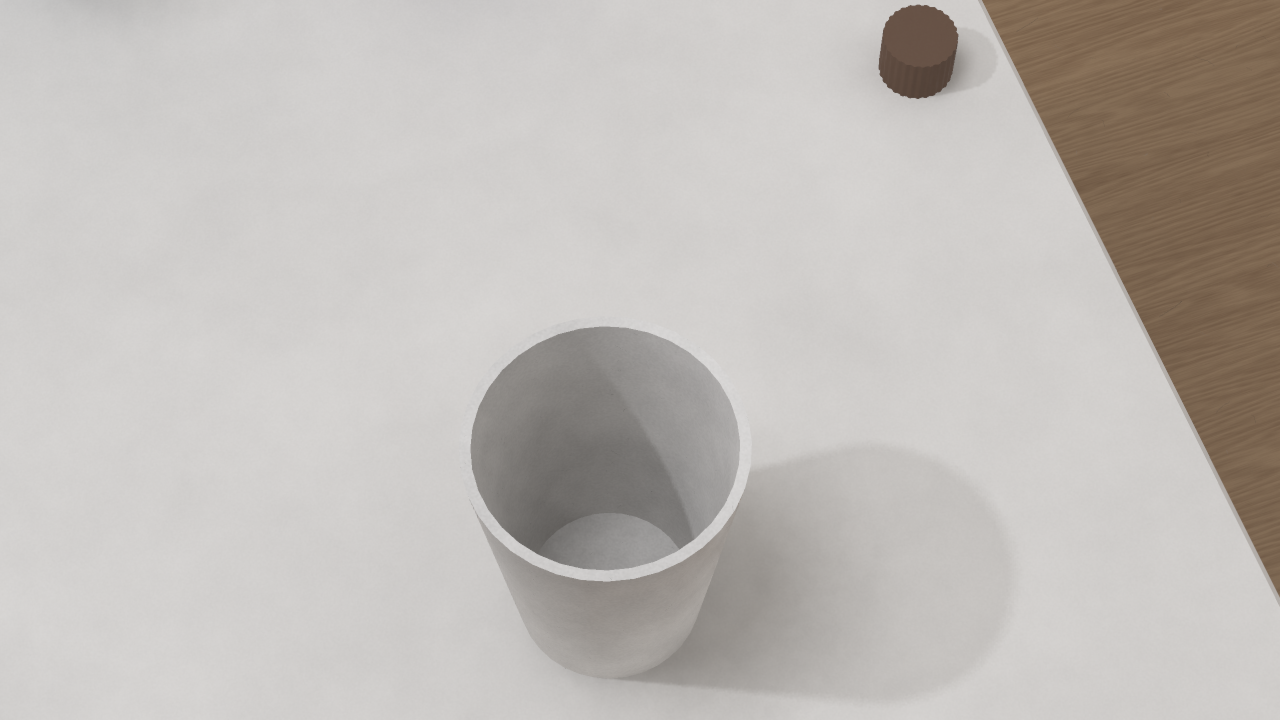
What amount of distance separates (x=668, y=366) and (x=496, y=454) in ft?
0.170

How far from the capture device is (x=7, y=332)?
0.831 meters

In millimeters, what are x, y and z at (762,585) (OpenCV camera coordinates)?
(35, 65, 793)

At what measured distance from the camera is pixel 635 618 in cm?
72.3

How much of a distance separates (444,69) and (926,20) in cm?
15.3

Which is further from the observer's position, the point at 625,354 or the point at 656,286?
the point at 656,286

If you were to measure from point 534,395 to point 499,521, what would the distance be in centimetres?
3.6

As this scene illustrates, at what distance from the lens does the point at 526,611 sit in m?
0.749

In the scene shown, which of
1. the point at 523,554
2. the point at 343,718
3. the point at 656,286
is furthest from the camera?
the point at 656,286

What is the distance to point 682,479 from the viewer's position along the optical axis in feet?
2.513

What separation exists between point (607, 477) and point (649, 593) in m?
0.084

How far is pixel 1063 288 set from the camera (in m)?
0.838

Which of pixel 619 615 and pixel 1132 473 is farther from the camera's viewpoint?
pixel 1132 473

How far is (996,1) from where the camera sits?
1.699 metres

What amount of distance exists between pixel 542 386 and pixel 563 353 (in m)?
0.013

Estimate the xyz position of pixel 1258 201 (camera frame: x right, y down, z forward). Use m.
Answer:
(0.368, -0.094, 1.633)

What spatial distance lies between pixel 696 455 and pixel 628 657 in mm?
60

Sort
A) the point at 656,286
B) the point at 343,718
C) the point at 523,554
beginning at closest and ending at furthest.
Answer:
the point at 523,554 → the point at 343,718 → the point at 656,286

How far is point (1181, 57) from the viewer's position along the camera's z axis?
1.680 meters

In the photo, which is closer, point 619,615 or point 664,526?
point 619,615

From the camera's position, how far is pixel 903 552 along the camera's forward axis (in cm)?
79.8

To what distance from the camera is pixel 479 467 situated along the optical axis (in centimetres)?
71.6

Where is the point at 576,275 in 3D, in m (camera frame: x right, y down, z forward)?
(-0.019, -0.026, 0.840)
